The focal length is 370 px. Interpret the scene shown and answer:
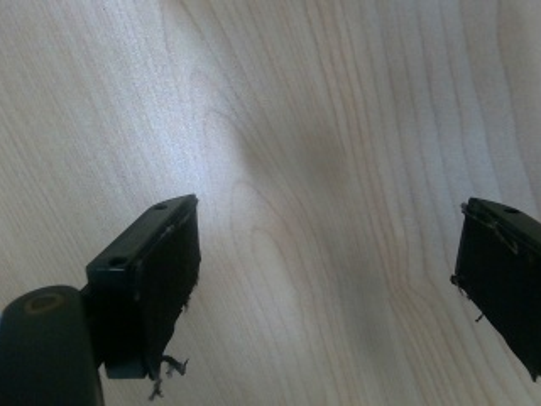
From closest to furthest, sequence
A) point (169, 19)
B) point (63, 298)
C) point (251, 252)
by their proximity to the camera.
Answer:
point (63, 298) → point (169, 19) → point (251, 252)

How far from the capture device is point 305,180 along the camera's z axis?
0.15 meters

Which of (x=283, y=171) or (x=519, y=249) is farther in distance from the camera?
(x=283, y=171)

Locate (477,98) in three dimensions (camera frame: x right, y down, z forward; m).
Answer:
(0.079, -0.040, 0.135)

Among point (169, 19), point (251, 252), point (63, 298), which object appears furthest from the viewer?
point (251, 252)

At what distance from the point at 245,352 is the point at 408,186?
104mm

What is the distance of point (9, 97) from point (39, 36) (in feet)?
0.09

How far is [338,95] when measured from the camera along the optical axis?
0.14m

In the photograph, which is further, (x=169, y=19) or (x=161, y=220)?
(x=169, y=19)

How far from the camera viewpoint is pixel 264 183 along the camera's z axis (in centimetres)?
14.8

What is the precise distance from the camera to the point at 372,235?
15.2cm

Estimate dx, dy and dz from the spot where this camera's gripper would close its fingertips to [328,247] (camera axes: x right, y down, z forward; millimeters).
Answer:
(10, 10, 43)

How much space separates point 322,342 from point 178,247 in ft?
0.34

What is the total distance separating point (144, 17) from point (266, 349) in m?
0.14

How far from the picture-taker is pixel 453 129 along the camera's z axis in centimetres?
13.9

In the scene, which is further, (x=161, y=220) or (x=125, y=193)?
(x=125, y=193)

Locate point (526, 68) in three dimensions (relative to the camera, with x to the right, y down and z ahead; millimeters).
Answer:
(96, -50, 131)

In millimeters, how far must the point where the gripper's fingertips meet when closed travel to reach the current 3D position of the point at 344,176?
42

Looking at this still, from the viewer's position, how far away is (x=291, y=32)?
0.435 feet

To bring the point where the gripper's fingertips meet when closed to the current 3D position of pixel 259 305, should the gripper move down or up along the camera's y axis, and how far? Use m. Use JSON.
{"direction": "down", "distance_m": 0.037}

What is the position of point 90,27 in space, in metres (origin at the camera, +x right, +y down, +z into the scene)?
(-0.065, -0.063, 0.136)

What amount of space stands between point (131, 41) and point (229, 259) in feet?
0.30

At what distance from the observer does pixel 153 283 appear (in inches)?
2.98

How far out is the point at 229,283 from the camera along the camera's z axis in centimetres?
16.1

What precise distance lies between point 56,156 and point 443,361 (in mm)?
192

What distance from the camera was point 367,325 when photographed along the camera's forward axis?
164 millimetres

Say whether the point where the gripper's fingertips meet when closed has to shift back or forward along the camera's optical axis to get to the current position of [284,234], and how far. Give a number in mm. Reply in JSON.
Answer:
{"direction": "forward", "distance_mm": 42}
